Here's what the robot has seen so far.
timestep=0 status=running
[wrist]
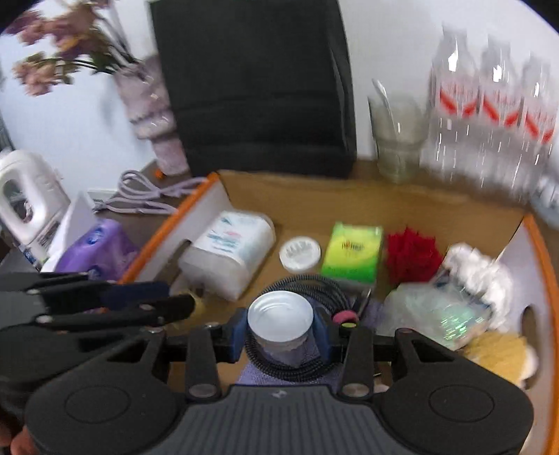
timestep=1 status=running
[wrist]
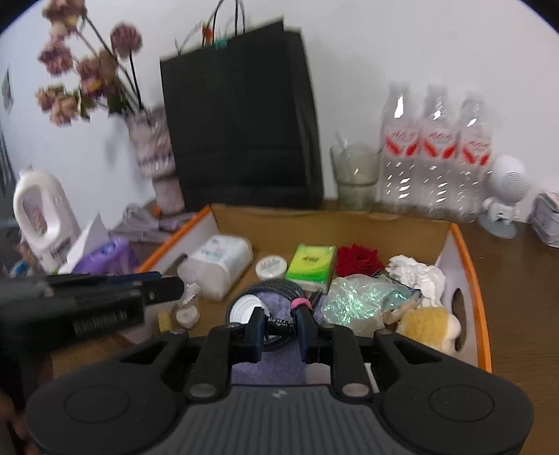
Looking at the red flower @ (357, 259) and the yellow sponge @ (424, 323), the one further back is the red flower.
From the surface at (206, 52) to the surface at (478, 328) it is 49.0 centimetres.
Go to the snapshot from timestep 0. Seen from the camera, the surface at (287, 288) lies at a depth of 22.2 centimetres.
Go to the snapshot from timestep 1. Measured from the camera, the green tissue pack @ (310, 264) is 30.8 centimetres away.
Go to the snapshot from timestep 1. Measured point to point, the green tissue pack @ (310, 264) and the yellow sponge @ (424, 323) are 15.6 centimetres apart.
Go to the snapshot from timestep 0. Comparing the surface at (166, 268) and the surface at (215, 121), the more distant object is the surface at (215, 121).
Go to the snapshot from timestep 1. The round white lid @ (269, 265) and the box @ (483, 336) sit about 25.8 centimetres from each other.
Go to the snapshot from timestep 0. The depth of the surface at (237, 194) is 28.7 centimetres.
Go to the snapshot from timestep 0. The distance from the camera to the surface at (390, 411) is 4.7 centimetres.
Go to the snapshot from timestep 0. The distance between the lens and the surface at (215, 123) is 32.5 centimetres.
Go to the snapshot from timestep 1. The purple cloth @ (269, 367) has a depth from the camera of 21.8 centimetres.
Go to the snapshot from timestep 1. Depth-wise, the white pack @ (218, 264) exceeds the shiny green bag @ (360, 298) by 9.0 centimetres.
